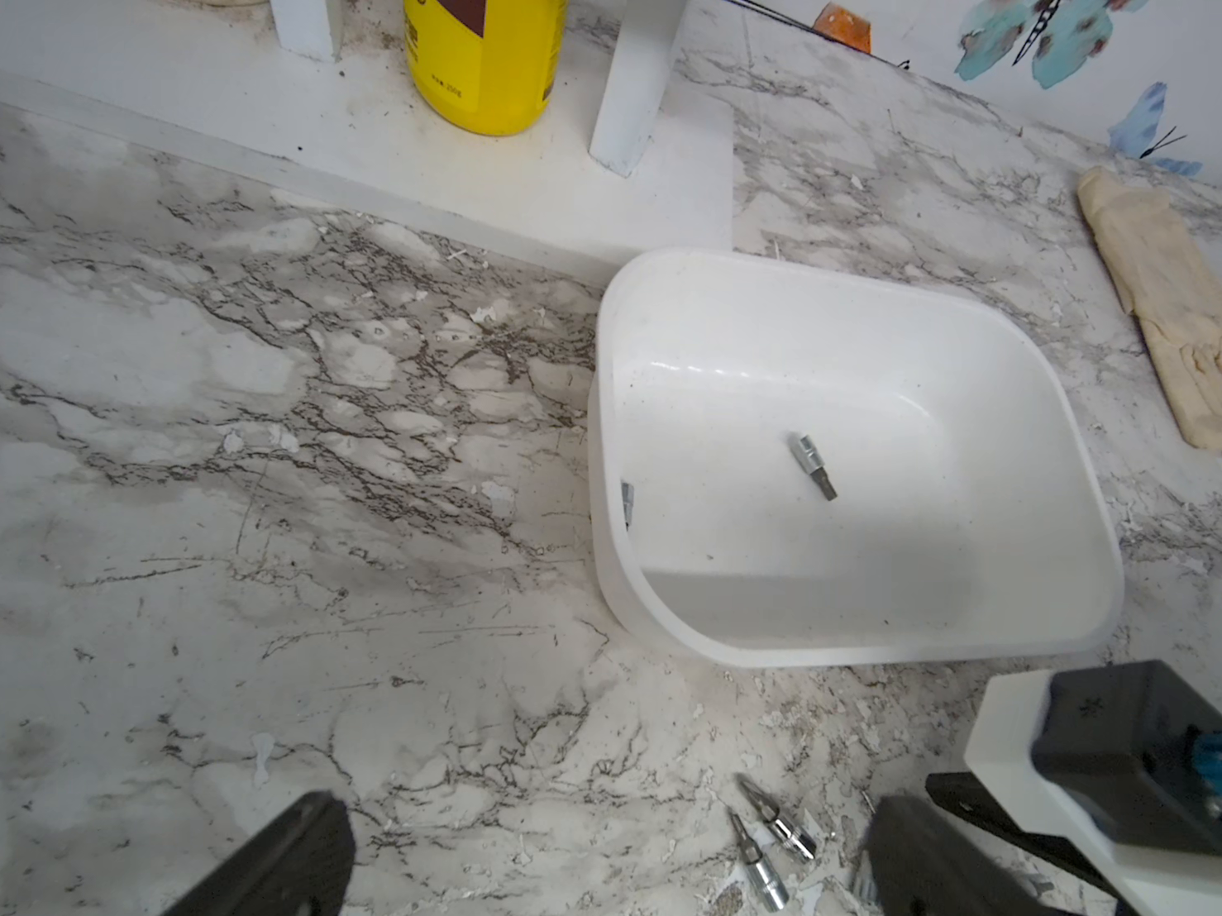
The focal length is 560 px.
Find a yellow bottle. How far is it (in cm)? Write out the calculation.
Position in the image: (481, 46)
Edge pixels: (410, 67), (556, 67)
Span in the image = 556 - 410 = 146 px
True span ≈ 6.8 cm
Depth = focal length · true span / span in the image = 560 · 6.8 / 146 = 26.1 cm
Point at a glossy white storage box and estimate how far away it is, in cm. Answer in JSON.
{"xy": [961, 549], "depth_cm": 30.9}
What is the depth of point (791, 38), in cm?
43.0
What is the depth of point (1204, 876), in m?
0.12
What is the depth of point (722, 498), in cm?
27.3
